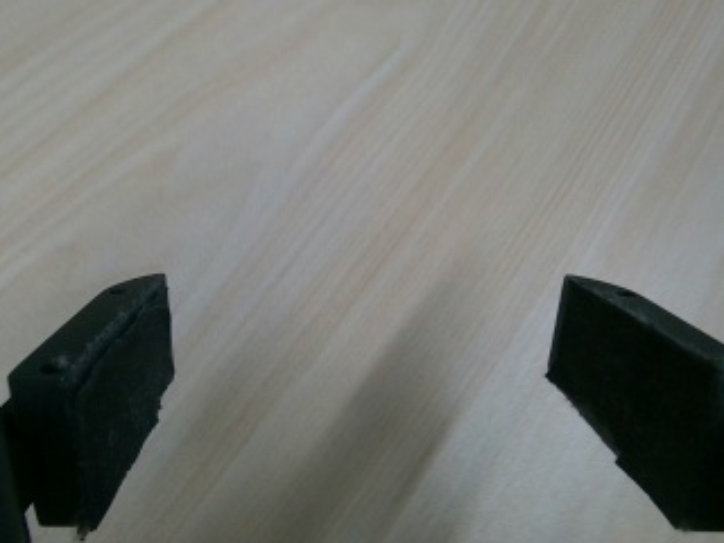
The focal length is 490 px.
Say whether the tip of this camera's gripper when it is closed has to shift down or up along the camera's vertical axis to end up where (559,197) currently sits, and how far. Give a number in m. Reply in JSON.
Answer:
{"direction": "up", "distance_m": 0.030}

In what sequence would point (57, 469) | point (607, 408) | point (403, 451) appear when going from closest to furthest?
point (57, 469) < point (607, 408) < point (403, 451)

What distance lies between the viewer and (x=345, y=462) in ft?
0.405

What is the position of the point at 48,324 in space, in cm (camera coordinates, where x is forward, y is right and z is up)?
(12.1, -8.2, -1.4)

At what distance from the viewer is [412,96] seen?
6.58 inches

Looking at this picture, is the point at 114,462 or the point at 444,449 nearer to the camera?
the point at 114,462

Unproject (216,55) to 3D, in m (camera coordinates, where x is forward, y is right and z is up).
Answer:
(0.159, -0.049, 0.072)

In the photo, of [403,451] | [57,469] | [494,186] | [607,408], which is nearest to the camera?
[57,469]

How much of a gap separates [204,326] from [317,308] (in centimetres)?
3.1

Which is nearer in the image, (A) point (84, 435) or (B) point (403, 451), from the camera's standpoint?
(A) point (84, 435)

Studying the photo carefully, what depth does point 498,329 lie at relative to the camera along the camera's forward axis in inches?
5.65

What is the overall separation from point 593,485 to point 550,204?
0.082 meters

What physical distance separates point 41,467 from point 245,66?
0.138 meters

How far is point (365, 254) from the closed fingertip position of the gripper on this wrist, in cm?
3.3

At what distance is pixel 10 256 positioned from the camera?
0.410 feet

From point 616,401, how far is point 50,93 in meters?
0.169

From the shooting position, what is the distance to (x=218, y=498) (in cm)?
11.5

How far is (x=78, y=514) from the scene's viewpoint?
2.39 inches

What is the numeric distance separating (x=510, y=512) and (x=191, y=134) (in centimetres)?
13.9

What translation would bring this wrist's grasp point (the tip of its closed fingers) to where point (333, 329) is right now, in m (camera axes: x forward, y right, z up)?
(0.022, -0.008, -0.009)

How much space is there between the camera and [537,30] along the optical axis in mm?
187

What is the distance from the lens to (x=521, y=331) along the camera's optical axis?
14.4cm

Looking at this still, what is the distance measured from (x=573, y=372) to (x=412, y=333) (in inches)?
2.10

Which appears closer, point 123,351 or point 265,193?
point 123,351

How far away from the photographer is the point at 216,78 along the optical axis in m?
0.156

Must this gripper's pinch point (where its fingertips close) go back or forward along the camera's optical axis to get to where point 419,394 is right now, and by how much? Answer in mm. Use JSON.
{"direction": "forward", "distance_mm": 20}

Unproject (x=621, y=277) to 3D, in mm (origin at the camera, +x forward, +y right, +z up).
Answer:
(157, 79, -2)
